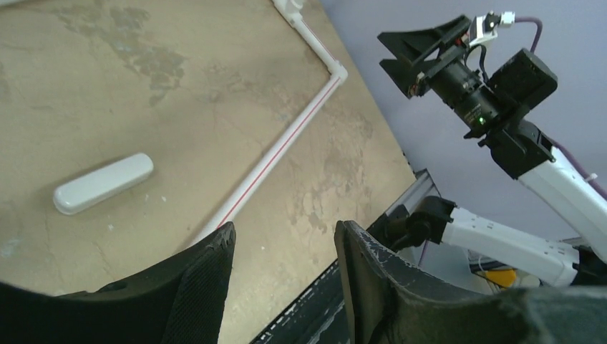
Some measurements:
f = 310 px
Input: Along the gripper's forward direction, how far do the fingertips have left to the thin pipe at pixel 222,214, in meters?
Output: 0.181m more.
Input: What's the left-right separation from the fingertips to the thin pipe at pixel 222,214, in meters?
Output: It comes to 0.119m left.
